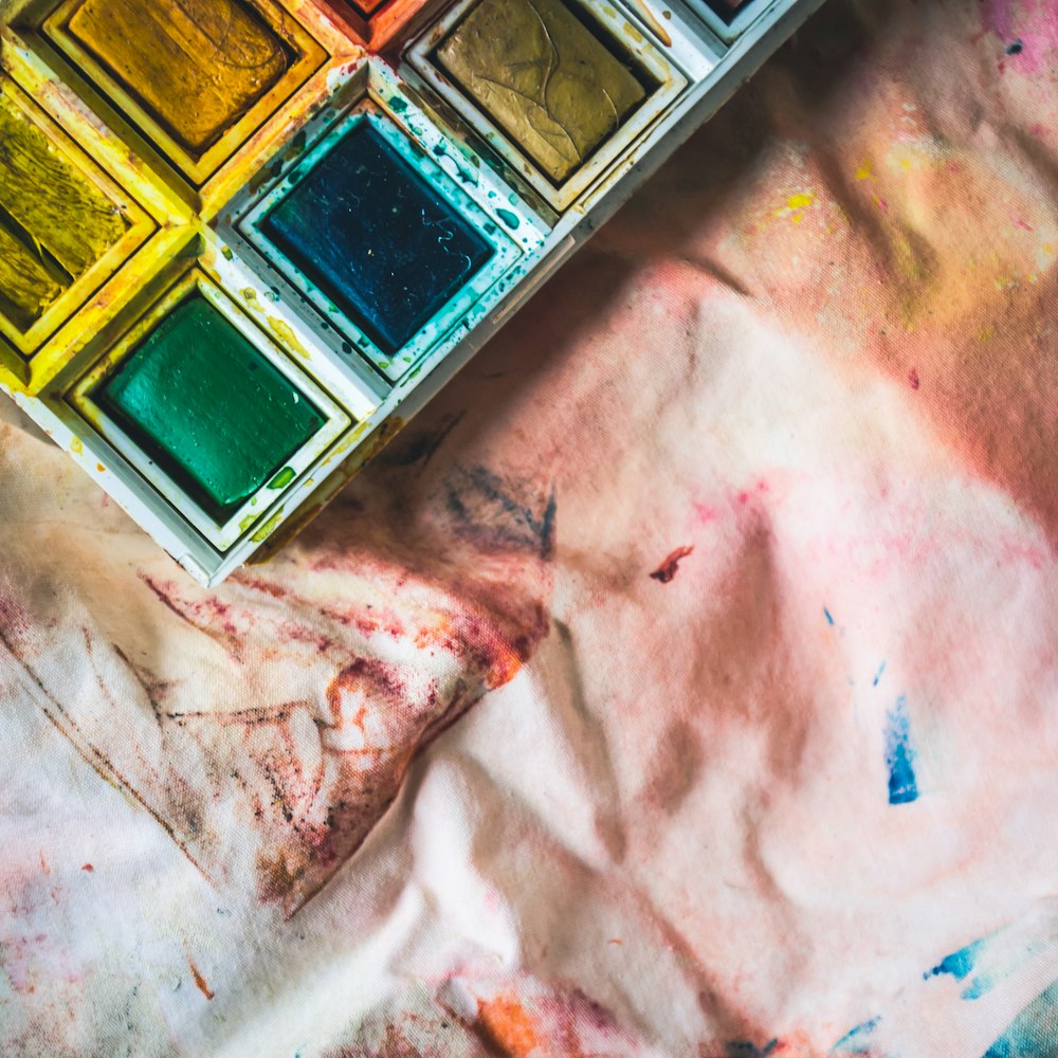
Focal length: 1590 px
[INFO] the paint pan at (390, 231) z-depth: 8 inches.
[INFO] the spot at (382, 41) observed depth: 7 inches.
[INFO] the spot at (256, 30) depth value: 8 inches.
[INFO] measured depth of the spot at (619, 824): 8 inches.
